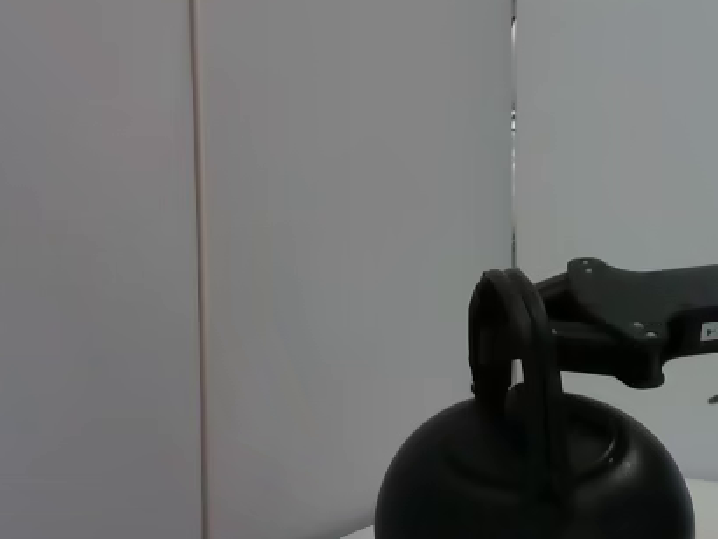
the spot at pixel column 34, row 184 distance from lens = 55.1 cm
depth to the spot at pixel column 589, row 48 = 89.8 cm
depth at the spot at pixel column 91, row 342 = 58.2 cm
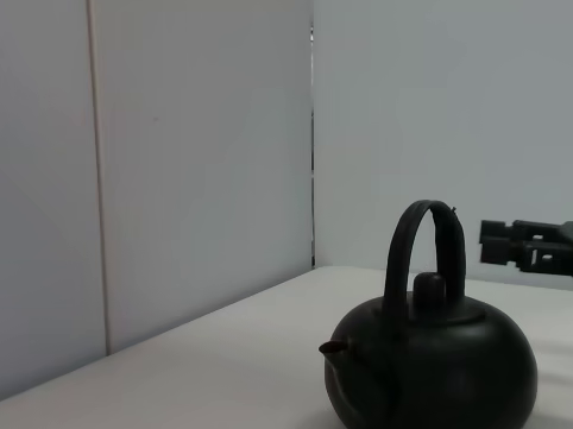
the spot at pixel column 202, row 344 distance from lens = 68.1 cm
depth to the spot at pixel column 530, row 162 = 83.1 cm
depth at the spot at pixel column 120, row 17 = 63.8 cm
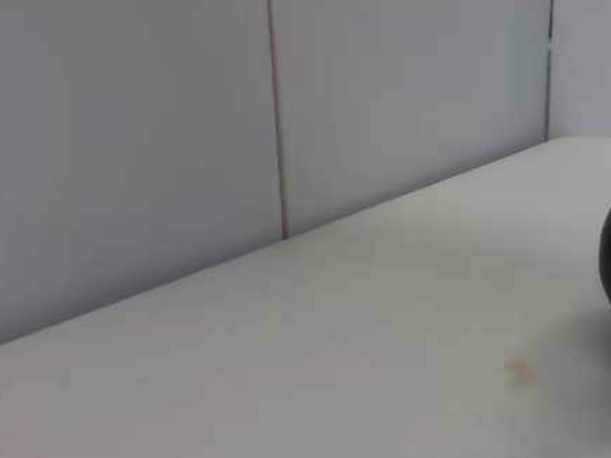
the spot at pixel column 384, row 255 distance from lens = 54.1 cm
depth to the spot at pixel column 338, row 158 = 62.3 cm
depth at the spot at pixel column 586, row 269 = 48.9 cm
